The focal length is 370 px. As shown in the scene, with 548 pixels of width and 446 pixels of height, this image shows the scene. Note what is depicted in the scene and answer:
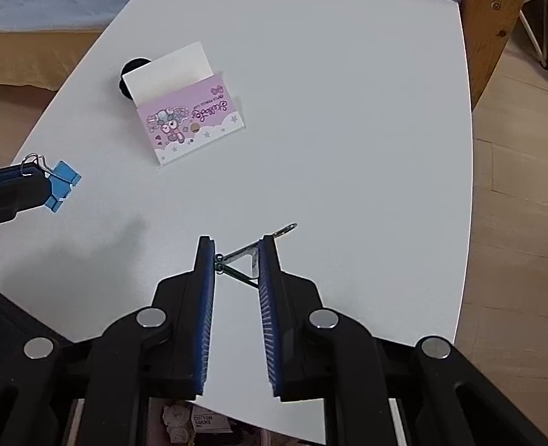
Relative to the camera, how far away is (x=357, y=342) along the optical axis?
78mm

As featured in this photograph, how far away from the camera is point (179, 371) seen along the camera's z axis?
7.2 centimetres

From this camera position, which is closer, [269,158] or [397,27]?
[269,158]

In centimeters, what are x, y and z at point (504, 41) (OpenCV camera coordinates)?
(27.5, -19.1, 32.6)

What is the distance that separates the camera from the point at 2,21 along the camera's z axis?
509 millimetres

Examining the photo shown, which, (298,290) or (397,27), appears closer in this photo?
(298,290)

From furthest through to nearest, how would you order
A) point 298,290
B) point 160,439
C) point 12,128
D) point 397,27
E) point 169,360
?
point 12,128, point 160,439, point 397,27, point 298,290, point 169,360

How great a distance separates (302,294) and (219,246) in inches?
4.95

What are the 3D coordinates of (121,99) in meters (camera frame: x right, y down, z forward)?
(-0.122, -0.097, 0.265)

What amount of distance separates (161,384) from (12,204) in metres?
0.13

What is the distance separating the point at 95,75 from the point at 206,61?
11.3 cm

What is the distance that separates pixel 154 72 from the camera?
0.783ft

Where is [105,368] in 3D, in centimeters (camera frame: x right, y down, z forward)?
(-3.2, 3.0, 6.4)

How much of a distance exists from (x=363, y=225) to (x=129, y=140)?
0.17 meters

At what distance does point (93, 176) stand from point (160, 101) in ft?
0.24

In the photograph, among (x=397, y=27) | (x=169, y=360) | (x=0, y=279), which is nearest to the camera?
(x=169, y=360)

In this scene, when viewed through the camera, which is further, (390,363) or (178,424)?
(178,424)

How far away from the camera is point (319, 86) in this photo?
25.8 cm

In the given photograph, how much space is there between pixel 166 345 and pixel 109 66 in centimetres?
29.1

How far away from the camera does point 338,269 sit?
20.8 cm

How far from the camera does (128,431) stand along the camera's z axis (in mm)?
51

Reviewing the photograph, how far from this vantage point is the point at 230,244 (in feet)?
0.71

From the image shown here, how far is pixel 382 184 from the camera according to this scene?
0.742 ft
